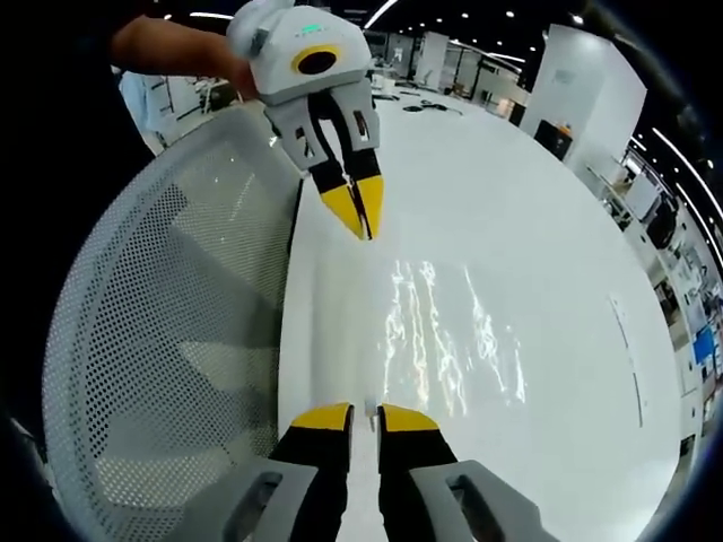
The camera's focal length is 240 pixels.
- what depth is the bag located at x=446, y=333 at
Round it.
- 0.23 meters
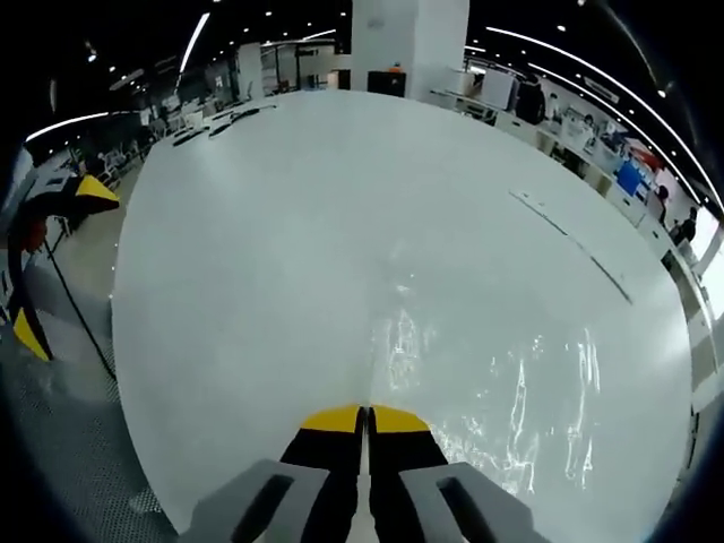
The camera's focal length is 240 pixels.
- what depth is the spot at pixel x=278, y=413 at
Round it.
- 0.14 meters
